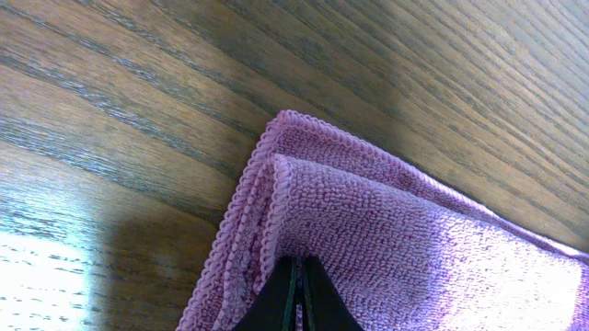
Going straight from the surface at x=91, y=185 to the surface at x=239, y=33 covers 6 cm.
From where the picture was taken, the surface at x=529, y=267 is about 14 cm away.
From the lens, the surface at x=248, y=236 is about 9 cm away.
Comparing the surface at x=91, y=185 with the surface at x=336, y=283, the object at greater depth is the surface at x=336, y=283.
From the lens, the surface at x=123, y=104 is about 8 cm away.
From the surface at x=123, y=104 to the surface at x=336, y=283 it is 9 cm.
